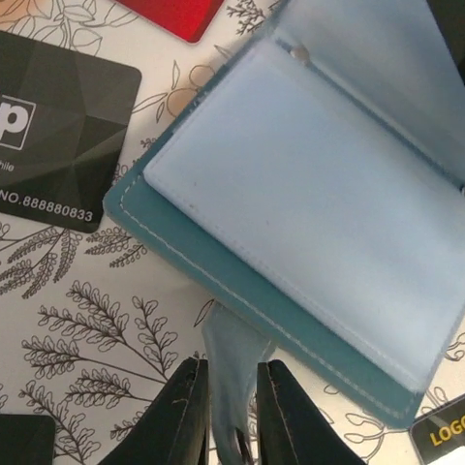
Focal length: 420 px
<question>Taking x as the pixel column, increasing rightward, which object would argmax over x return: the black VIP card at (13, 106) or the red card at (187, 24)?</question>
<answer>the red card</answer>
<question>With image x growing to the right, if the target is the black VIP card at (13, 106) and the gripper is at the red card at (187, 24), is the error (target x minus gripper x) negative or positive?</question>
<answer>negative</answer>
